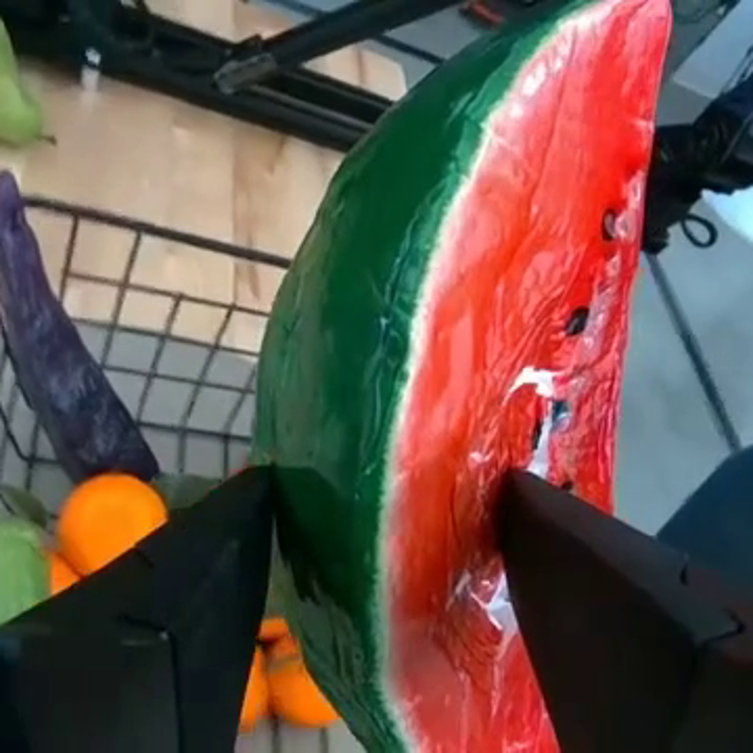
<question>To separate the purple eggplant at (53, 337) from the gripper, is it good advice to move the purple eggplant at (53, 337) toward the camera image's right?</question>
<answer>no</answer>
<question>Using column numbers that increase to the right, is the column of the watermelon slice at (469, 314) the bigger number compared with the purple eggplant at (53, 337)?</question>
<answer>yes</answer>
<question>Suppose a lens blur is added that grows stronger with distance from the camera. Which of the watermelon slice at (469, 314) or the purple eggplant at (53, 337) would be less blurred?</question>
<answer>the watermelon slice</answer>
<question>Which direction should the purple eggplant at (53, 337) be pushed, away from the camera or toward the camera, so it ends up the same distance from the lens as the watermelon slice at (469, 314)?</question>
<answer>toward the camera</answer>
